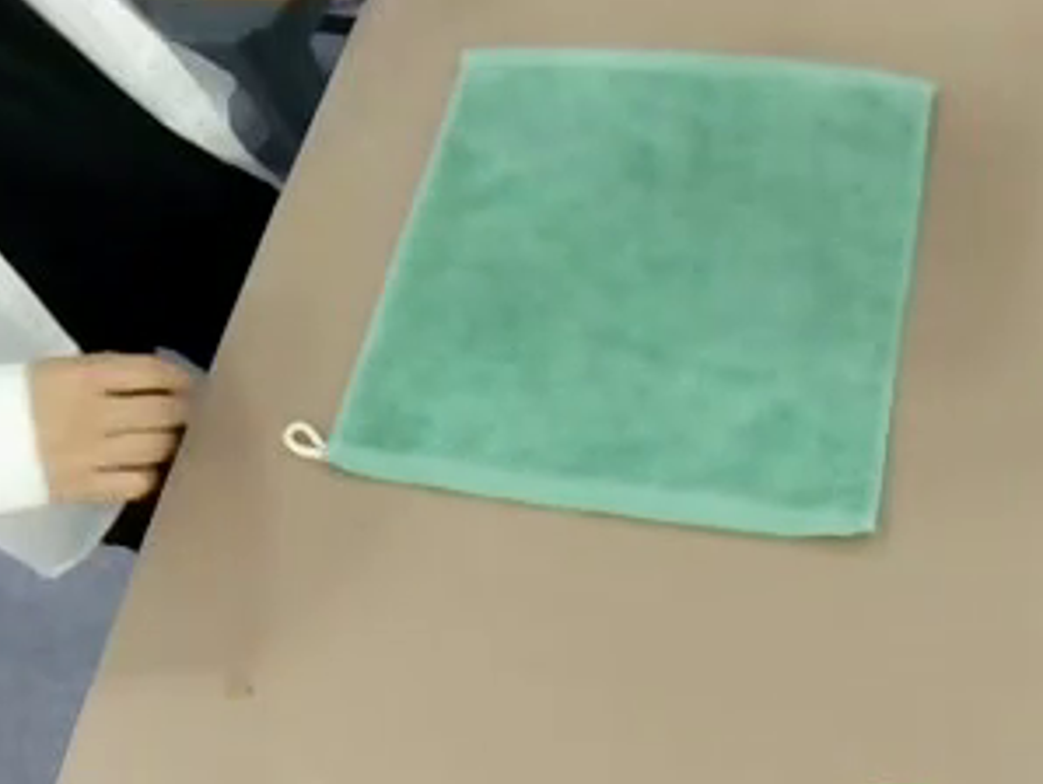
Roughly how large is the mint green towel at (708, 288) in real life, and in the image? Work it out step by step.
Real size ≈ 33.3 cm
Edges: (401, 246), (900, 315)
Size in pixels = sqrt((900 - 401)^2 + (315 - 246)^2) = 504 px
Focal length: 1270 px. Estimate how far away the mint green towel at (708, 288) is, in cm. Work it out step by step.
Depth = focal length * real size / size in pixels = 1270 * 33.3 / 504 = 83.9 cm
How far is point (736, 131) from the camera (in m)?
0.825
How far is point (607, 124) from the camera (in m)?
0.852
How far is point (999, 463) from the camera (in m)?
0.697
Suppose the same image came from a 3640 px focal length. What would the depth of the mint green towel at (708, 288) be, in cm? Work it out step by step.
Depth = focal length * real size / size in pixels = 3640 * 33.3 / 504 = 240.5 cm
